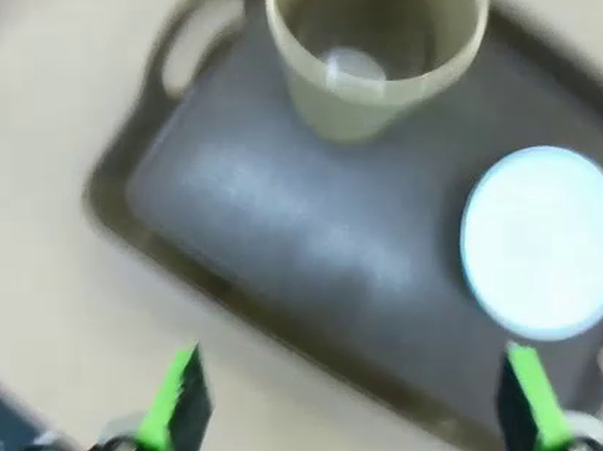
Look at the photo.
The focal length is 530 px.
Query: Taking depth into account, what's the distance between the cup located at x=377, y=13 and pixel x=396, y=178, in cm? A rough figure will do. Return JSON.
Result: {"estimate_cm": 11}
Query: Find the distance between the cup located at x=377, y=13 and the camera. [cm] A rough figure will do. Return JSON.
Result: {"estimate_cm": 29}
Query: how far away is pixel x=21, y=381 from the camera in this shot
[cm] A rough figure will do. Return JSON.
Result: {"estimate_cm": 35}
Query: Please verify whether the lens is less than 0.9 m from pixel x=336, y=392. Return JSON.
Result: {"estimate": true}
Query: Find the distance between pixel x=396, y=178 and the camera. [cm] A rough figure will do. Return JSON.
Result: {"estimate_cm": 35}
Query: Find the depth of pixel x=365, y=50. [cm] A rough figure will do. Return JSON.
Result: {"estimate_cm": 35}
